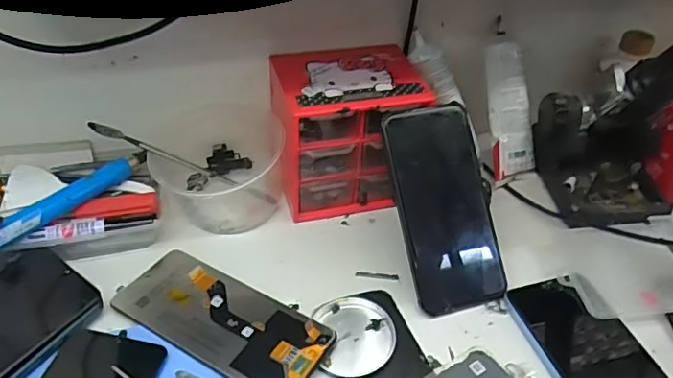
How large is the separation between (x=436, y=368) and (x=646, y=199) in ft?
0.985

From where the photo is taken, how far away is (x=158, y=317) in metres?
0.413

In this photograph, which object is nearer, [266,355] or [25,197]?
[266,355]

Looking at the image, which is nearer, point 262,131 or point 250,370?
point 250,370

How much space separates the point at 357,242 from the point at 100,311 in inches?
8.60

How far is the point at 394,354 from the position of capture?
15.98 inches

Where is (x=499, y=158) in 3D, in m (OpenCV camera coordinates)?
(0.165, -0.030, 0.558)

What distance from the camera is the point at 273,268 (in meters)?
0.471

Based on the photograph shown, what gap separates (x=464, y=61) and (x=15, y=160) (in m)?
0.434

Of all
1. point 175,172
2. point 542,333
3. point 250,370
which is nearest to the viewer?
point 250,370

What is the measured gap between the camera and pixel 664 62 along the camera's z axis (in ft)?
1.468

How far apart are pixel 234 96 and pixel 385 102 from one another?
0.529 ft

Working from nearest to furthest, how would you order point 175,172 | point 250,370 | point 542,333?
point 250,370, point 175,172, point 542,333

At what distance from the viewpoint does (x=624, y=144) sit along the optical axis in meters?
0.541

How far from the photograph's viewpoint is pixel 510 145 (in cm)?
55.5

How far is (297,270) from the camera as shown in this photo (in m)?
0.471

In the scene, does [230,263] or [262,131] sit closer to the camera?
[230,263]

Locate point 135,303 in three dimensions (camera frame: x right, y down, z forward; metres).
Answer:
(-0.153, 0.087, 0.422)

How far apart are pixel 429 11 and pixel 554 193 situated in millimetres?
220

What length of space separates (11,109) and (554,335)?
0.612 m

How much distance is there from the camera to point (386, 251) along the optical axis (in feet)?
1.603

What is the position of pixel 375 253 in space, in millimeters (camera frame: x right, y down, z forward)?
(34, 57, 488)

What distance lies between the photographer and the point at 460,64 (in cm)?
55.8
